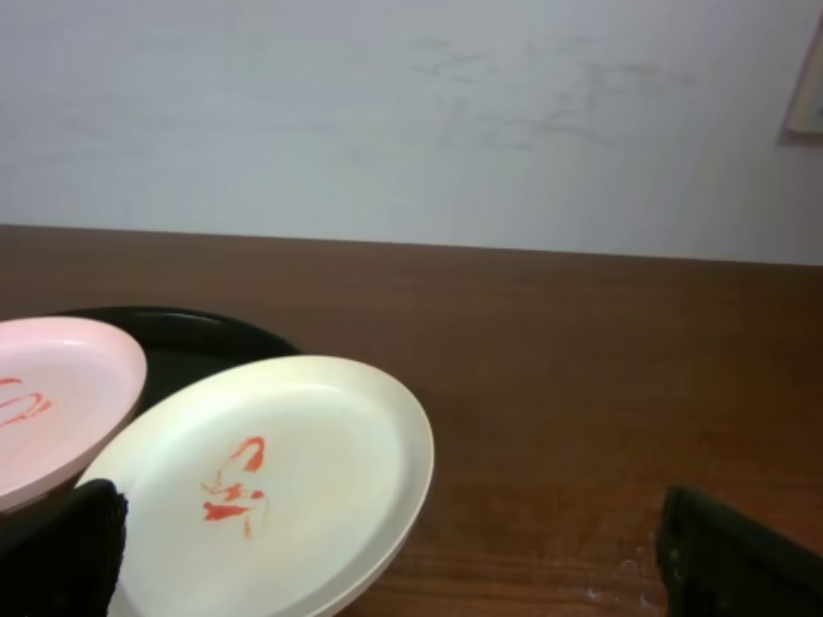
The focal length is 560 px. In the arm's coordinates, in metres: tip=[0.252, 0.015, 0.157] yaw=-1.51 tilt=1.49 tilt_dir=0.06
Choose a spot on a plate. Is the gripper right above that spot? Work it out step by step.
Plate: at (268, 470)
Going straight down, the gripper lands: below the image
Error right in the image: about -0.063 m
Error up in the image: about 0.154 m
Image right, in the arm's axes = (cos(yaw), sin(yaw)) = (cos(-1.51), sin(-1.51)) = (0.061, -0.998)
Image up, in the arm's axes = (-sin(yaw), cos(yaw)) = (0.998, 0.061)
Move = error right * image right + error up * image up = -0.063 * (0.061, -0.998) + 0.154 * (0.998, 0.061) = (0.150, 0.072) m
Goal = tip + move = (0.252, 0.015) + (0.150, 0.072) = (0.402, 0.087) m
Distance to move = sqrt(0.150^2 + 0.072^2) = 0.166 m
Lined up (within 0.02 m)? 0.166 >= 0.02, so no
